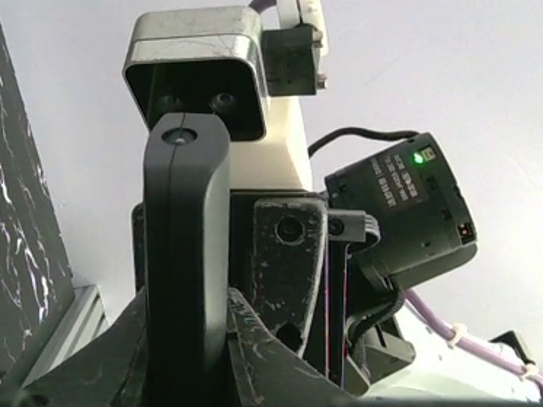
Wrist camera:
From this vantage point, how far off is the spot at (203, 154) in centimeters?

8.5

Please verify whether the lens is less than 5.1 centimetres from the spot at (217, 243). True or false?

false

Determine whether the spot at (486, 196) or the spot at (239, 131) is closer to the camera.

spot at (239, 131)

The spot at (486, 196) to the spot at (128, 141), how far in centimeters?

45.8

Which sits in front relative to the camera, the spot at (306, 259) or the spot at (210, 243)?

spot at (210, 243)

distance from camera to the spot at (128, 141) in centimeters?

69.7

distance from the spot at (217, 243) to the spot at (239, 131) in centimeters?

10.7

